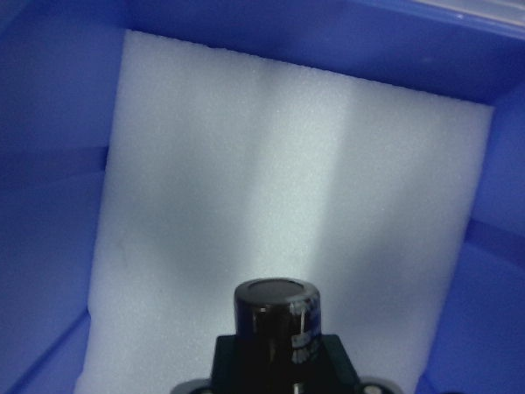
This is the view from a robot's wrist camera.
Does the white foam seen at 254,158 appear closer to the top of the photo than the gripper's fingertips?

Yes

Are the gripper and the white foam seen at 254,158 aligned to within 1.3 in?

No

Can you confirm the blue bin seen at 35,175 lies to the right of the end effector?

No

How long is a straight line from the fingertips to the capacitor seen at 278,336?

3 cm

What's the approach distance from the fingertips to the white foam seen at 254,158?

6 cm

